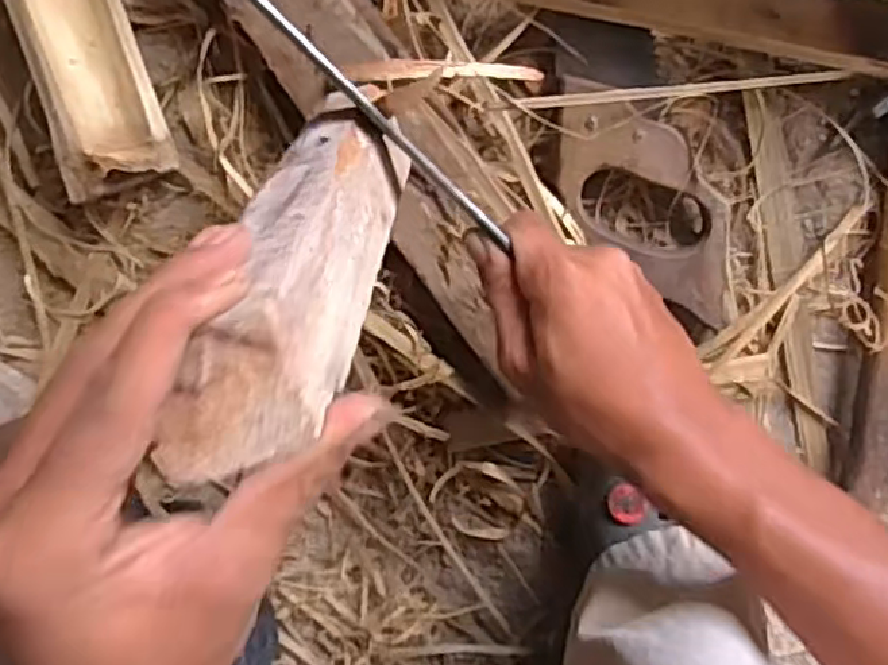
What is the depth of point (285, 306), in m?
0.306
